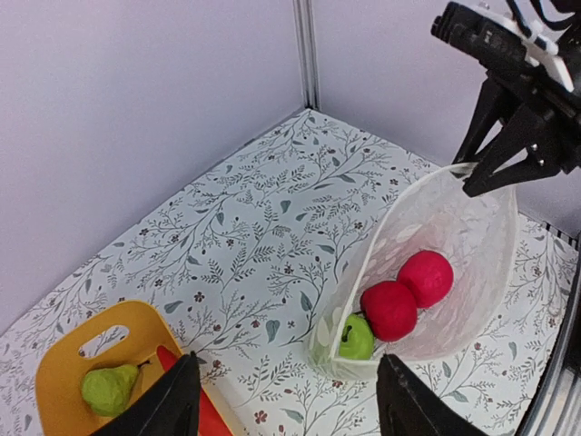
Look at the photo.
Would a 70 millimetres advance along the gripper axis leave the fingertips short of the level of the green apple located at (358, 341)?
Yes
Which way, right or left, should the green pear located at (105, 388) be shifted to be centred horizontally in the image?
Right
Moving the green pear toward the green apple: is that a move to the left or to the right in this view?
Right
